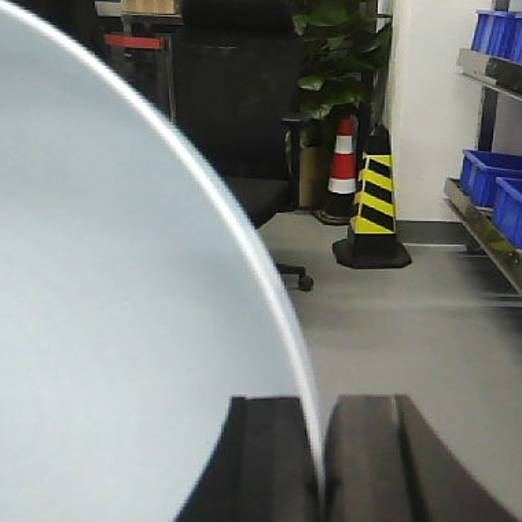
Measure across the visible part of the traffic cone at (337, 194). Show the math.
Real span ≈ 43.0 cm
Endpoints: (330, 225), (352, 139)
Span in the image = √((352 - 330)² + (225 - 139)²) = 89 px
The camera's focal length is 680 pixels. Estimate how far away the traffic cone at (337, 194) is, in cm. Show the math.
Depth = focal length · real span / span in the image = 680 · 43.0 / 89 = 328.5 cm
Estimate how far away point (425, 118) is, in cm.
295.7
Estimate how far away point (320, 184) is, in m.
3.495
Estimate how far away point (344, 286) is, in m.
2.715
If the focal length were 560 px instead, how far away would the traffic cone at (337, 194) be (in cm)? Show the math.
Depth = focal length · real span / span in the image = 560 · 43.0 / 89 = 270.6 cm
